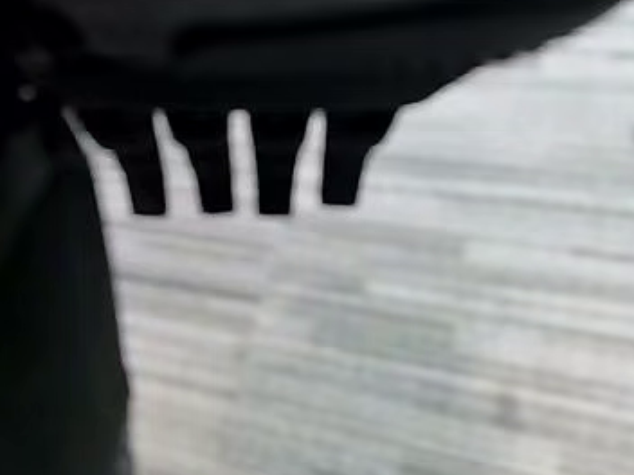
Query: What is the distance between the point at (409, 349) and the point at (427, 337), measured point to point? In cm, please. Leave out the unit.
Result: 2.5
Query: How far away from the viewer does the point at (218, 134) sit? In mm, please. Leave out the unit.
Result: 99
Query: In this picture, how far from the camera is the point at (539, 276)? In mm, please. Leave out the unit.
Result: 639
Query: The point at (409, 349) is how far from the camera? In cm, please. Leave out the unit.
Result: 62.5
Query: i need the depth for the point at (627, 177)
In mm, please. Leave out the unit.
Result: 675
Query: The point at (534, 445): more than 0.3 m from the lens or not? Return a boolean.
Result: True
